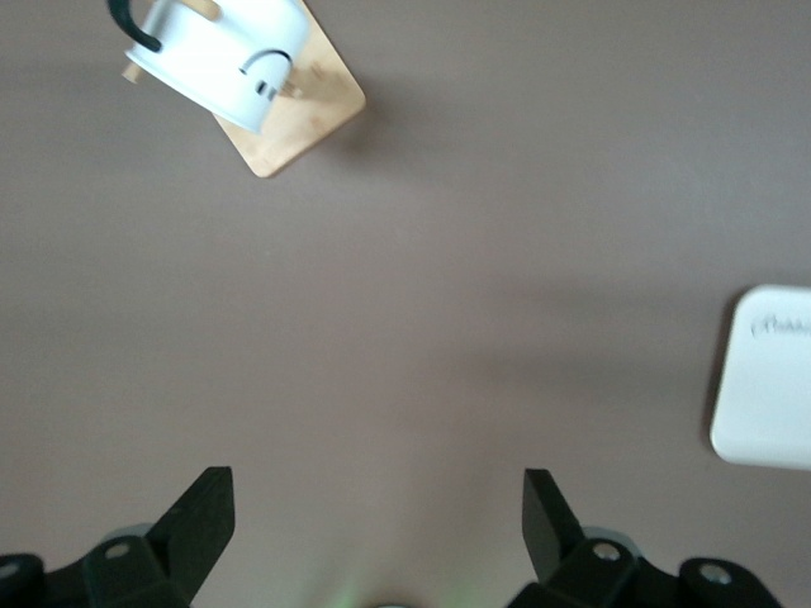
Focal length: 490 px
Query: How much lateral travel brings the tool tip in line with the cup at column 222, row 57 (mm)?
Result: About 106 mm to the left.
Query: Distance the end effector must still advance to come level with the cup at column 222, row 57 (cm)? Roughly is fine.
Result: 16 cm.
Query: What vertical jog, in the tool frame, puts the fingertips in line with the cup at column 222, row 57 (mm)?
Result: It's 206 mm up.
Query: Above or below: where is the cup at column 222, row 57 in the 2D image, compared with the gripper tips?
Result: The cup at column 222, row 57 appears above the gripper tips in the 2D image.
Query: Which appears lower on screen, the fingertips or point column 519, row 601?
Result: Point column 519, row 601 is lower in the picture.
